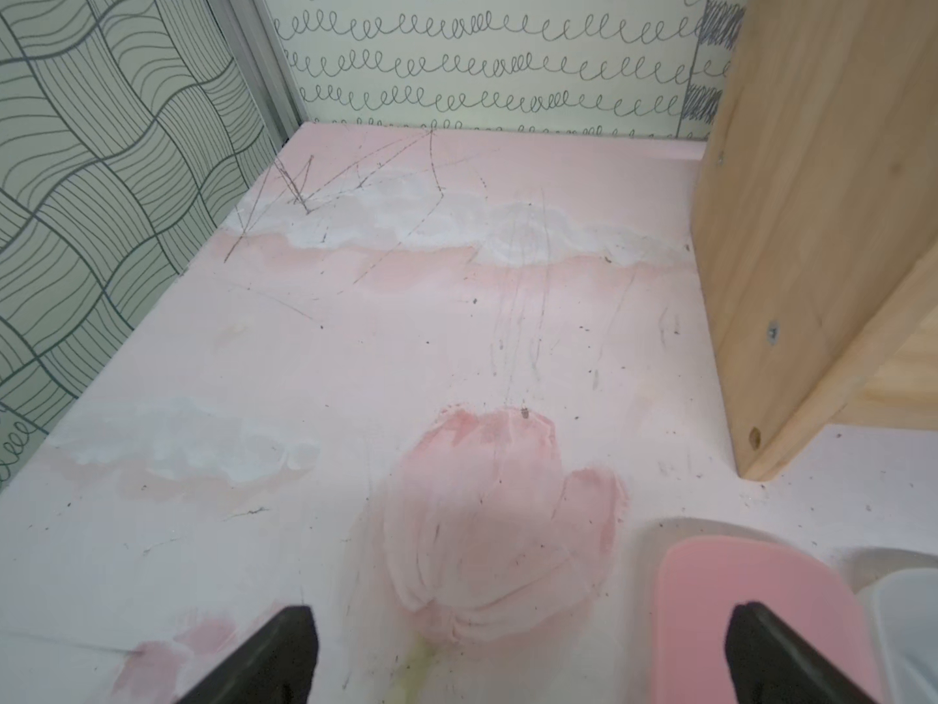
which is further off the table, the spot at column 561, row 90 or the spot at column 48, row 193 the spot at column 48, row 193
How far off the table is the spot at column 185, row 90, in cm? 5.0 centimetres
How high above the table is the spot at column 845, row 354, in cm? 9.1 centimetres
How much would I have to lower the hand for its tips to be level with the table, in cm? 9.3 centimetres
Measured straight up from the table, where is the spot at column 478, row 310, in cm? 0.0 centimetres
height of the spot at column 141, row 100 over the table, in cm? 6.2 centimetres
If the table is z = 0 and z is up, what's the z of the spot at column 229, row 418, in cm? 0.0 centimetres
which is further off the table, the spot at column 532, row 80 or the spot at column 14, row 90 the spot at column 14, row 90
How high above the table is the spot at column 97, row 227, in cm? 2.4 centimetres
